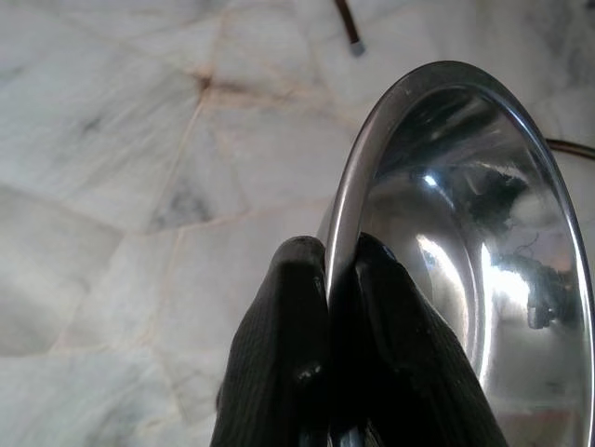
- Locate a steel bowl with one point.
= [465, 261]
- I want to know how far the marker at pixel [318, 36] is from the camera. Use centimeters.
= marker not visible
